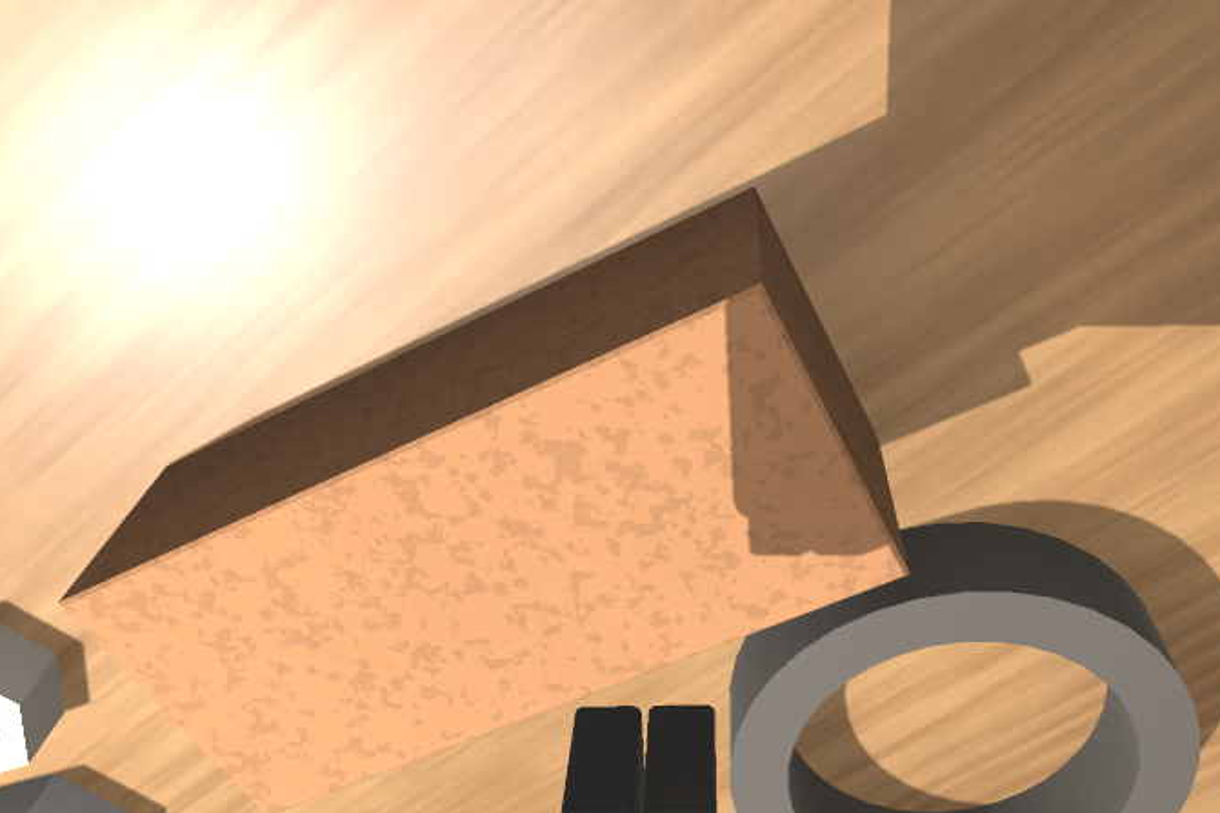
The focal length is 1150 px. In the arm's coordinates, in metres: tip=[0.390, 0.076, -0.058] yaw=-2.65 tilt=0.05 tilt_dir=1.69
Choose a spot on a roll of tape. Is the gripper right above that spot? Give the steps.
Roll of tape: pixel (955, 604)
Going straight down, the gripper lands at: (659, 573)
Gap right in the image ≈ 0.056 m
Gap up in the image ≈ -0.025 m
Image right, in the arm's axes = (cos(yaw), sin(yaw)) = (cos(-2.65), sin(-2.65)) = (-0.882, -0.472)
Image up, in the arm's axes = (-sin(yaw), cos(yaw)) = (0.472, -0.882)
Move = gap right × image right + gap up × image up = 0.056 × (-0.882, -0.472) + (-0.025) × (0.472, -0.882) = (-0.061, -0.004) m
Target = tip + move = (0.390, 0.076) + (-0.061, -0.004) = (0.329, 0.072) m
Distance to move = √((-0.061)² + (-0.004)²) = 0.061 m
Lined up (within 0.02 m)? 0.061 ≥ 0.02, so no
